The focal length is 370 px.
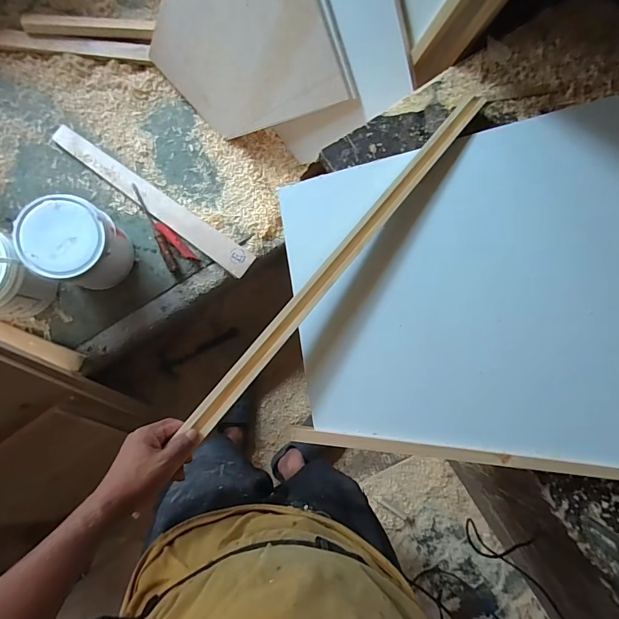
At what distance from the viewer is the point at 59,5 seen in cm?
99.8

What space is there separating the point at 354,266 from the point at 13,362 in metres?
0.740

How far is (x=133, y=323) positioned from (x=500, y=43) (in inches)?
40.24

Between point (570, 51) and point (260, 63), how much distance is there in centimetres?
62.6

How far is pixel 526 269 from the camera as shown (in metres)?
0.643

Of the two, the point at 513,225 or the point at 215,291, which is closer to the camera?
the point at 513,225

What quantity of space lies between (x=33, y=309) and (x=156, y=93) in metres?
0.660

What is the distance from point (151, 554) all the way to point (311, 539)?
20.2cm

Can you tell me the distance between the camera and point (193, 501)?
52.3 cm

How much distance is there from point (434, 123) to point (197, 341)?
98.3 centimetres

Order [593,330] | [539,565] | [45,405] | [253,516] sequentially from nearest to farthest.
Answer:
1. [253,516]
2. [593,330]
3. [45,405]
4. [539,565]

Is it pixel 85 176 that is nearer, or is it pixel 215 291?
pixel 85 176

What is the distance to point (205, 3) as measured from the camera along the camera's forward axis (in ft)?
2.745

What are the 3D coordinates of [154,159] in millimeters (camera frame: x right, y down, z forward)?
(-421, -409, 1012)

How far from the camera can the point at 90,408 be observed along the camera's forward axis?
100.3 centimetres

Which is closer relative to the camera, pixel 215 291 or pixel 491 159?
pixel 491 159

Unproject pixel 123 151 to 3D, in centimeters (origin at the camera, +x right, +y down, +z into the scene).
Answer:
(-49.5, -42.2, 99.3)

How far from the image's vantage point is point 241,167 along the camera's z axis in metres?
1.040

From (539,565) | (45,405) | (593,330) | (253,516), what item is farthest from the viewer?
(539,565)

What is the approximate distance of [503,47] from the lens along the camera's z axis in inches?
26.84

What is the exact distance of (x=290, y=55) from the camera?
0.822 metres

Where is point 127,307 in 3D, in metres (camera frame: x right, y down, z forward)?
(-0.482, -0.006, 0.984)

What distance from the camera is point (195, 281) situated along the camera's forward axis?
1.017 meters
